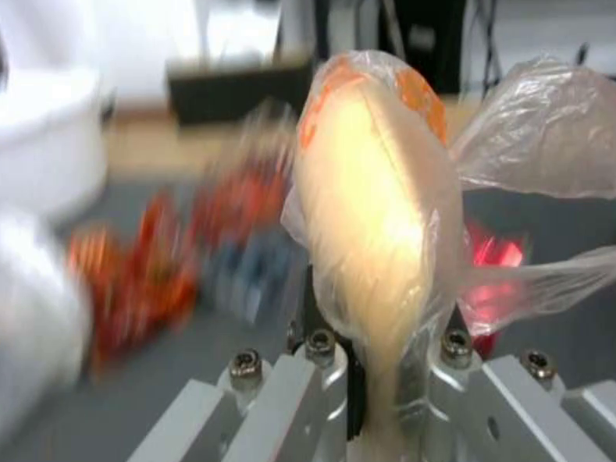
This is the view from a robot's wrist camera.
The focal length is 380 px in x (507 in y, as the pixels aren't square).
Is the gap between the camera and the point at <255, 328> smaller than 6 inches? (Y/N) N.
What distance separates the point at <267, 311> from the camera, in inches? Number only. 11
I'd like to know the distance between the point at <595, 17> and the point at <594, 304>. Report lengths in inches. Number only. 102
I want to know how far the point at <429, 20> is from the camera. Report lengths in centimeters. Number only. 225
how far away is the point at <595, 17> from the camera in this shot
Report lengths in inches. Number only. 83
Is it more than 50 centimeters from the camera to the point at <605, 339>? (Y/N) N.
